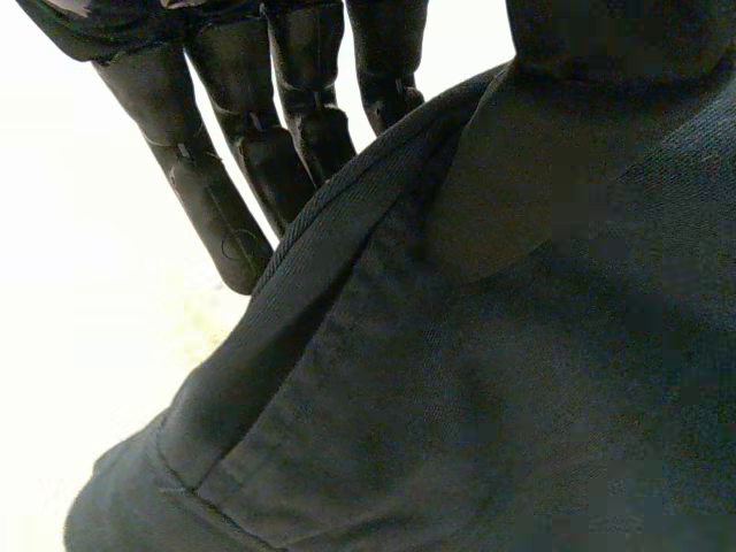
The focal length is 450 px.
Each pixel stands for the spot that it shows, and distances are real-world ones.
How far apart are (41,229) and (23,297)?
9.3cm

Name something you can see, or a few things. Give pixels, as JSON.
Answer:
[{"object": "dark garment", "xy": [483, 345]}]

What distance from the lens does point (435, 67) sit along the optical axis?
1030 millimetres

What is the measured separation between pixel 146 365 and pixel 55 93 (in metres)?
0.422

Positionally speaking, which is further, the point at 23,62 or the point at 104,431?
the point at 23,62

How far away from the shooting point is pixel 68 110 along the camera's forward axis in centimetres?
64.1

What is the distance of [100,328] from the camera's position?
550 millimetres

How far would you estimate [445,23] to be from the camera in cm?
111.5

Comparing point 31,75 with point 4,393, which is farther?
point 31,75

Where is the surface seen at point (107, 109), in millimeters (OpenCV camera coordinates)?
(-389, -254, 666)

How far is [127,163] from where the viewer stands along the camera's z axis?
2.120ft

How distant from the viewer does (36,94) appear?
63.2 cm

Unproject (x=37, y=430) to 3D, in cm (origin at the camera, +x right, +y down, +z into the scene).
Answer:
(-36.1, 16.4, 48.6)

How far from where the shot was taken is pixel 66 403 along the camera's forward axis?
506mm

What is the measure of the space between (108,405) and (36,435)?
0.072 m

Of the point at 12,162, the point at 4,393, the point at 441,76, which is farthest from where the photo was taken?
the point at 441,76

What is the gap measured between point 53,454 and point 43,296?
0.186 m

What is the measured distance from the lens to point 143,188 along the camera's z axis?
25.28 inches
